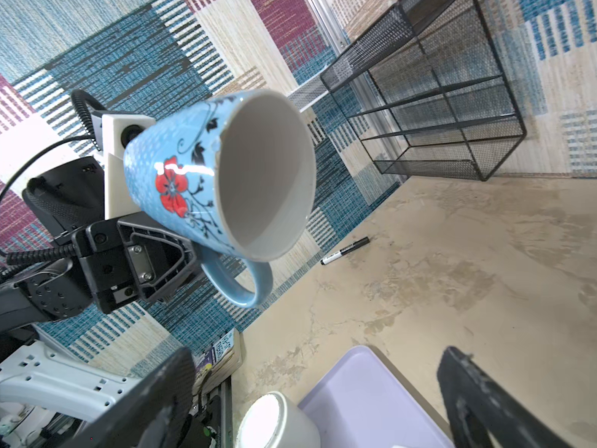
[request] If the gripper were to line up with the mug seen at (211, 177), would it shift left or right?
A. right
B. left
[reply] B. left
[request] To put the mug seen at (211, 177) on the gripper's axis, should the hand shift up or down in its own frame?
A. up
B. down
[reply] A. up
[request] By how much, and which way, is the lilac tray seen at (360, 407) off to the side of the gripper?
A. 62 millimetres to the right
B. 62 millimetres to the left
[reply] A. 62 millimetres to the right
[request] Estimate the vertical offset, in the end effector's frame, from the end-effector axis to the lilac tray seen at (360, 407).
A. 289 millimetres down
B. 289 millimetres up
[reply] A. 289 millimetres down
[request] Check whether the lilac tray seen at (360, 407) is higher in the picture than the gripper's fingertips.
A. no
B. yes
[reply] A. no
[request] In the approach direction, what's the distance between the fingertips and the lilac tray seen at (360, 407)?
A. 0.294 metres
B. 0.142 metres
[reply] B. 0.142 metres
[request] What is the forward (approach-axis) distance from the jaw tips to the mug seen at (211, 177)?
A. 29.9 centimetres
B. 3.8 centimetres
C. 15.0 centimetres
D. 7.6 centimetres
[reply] B. 3.8 centimetres
